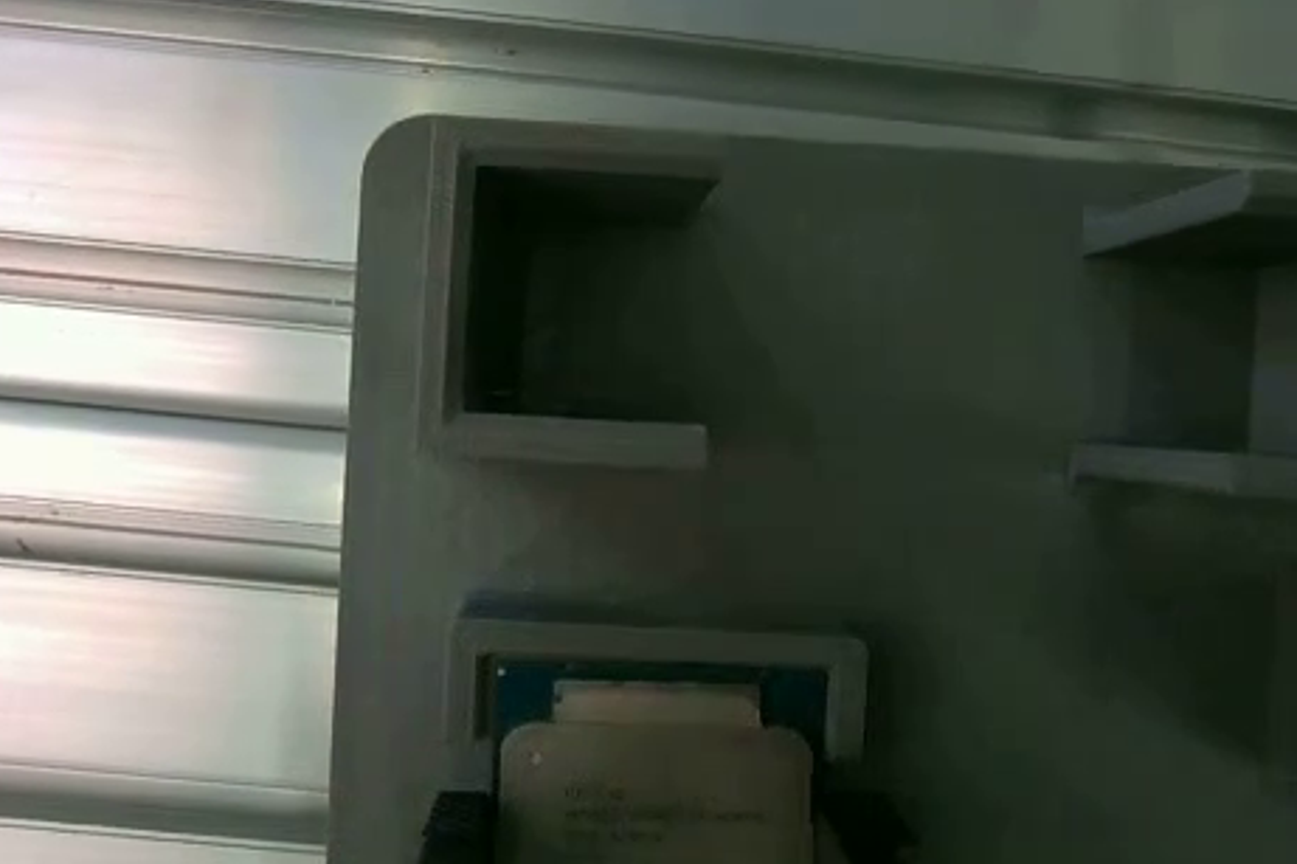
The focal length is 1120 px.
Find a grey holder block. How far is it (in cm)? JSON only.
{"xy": [1284, 322], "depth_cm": 15.7}
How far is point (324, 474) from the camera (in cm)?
16.8
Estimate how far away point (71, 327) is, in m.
0.17
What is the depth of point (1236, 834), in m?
0.17
